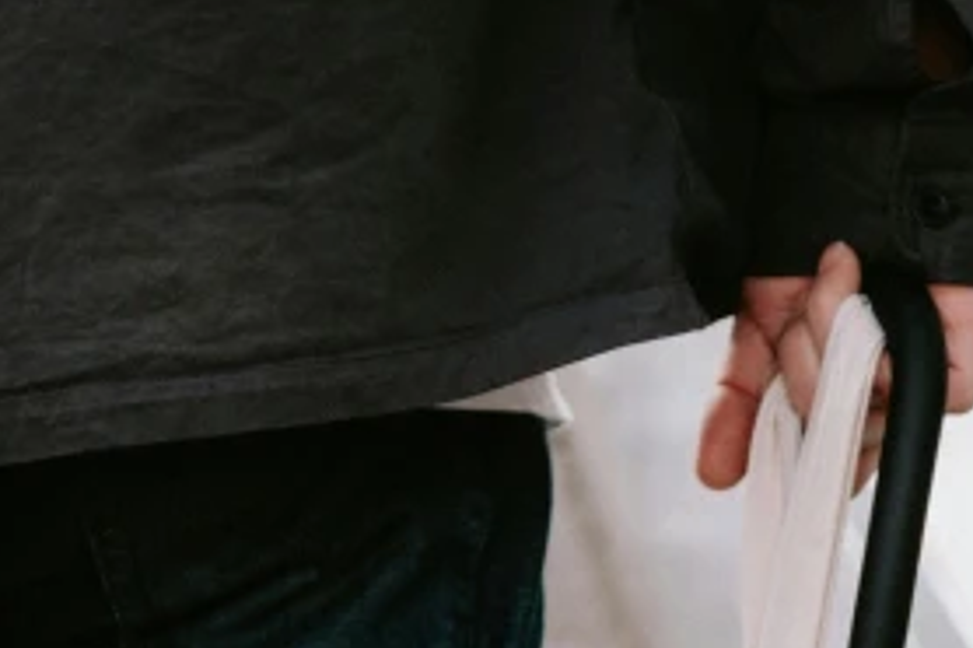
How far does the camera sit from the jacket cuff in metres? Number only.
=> 1.59
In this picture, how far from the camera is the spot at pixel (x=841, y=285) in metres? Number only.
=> 1.58
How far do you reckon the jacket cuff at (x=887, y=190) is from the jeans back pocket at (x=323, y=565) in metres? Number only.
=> 0.25
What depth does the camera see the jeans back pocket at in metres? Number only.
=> 1.59
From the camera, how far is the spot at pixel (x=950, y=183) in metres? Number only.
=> 1.59
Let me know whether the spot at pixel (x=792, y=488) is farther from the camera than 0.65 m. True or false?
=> True
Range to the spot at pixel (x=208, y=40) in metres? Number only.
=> 1.51
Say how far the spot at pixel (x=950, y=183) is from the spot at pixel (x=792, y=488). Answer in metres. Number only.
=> 0.13
